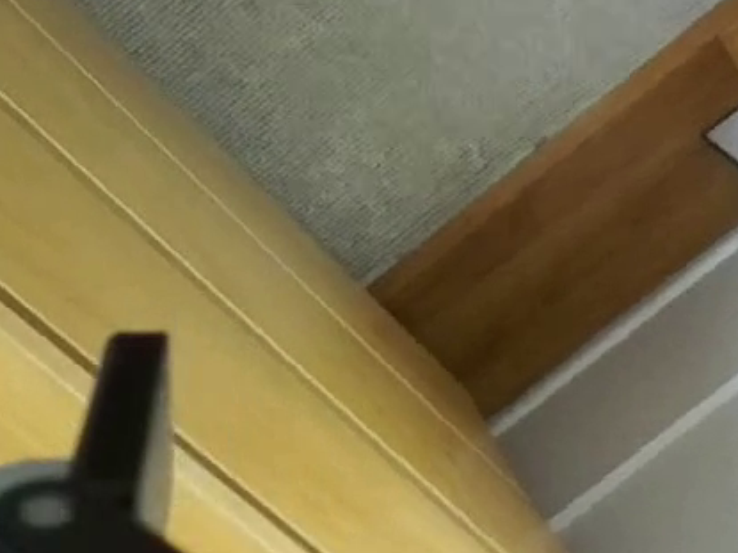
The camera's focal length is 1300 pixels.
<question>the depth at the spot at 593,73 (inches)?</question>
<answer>Somewhere near 52.1 in.</answer>
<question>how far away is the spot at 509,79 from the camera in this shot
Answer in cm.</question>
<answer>130.2 cm or so.</answer>
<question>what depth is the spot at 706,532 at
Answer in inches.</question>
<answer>Somewhere near 42.6 in.</answer>
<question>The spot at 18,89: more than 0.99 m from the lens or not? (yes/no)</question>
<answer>No.</answer>
